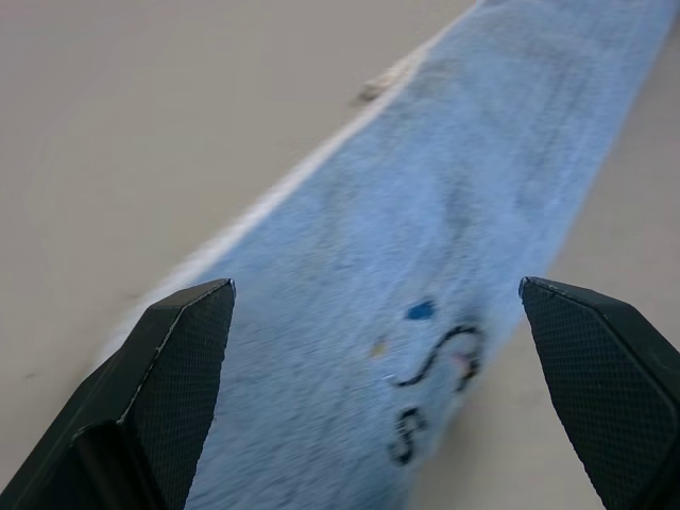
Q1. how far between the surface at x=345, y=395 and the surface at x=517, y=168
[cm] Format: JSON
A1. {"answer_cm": 12}

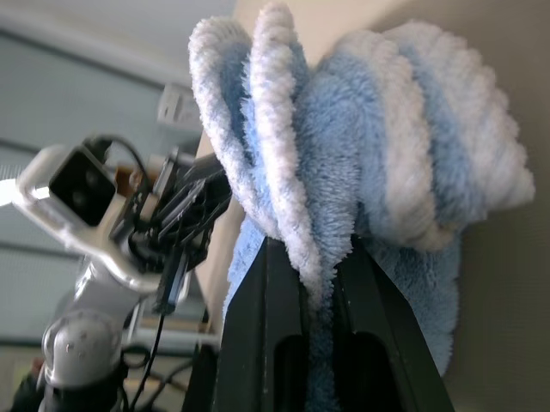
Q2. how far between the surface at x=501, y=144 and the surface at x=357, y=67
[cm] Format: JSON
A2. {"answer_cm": 3}

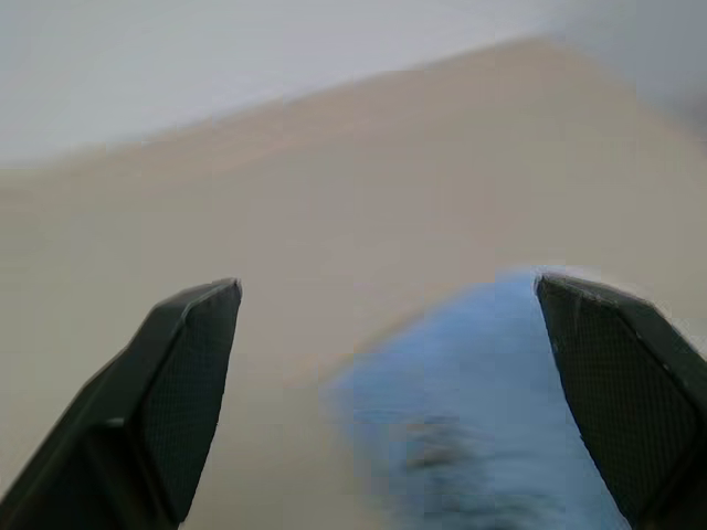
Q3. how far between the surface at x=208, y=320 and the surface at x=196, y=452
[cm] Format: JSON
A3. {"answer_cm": 2}

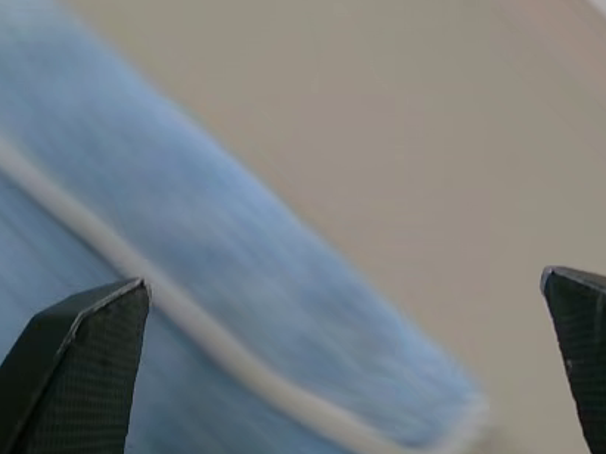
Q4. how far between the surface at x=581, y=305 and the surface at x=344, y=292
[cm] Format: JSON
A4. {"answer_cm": 9}

